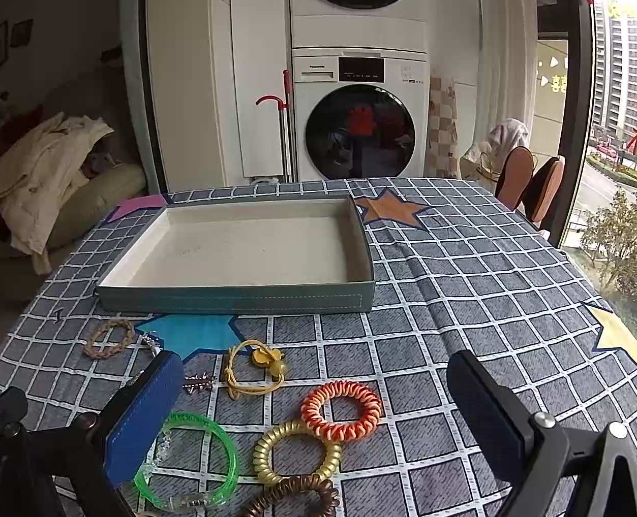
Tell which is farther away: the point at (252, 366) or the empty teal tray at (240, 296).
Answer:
the empty teal tray
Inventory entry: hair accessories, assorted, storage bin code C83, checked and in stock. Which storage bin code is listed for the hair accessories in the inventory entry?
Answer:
The storage bin code is C83.
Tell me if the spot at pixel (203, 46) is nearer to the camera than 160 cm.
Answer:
yes
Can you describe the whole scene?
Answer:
Several hair ties and bracelet-like rings lie on a table covered with a grey checked cloth decorated with stars, next to an empty shallow box. Two dark gripper jaws reach in from the lower left and right. Behind the table are a white front-loading washing machine, a pile of cloth on a seat to the left, and a window looking outdoors on the right.
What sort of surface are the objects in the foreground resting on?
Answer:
A table with a grey checked tablecloth
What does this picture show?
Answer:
It shows a robot gripper's view of a table with colourful hair ties and an empty shallow box, with a washing machine in the background.
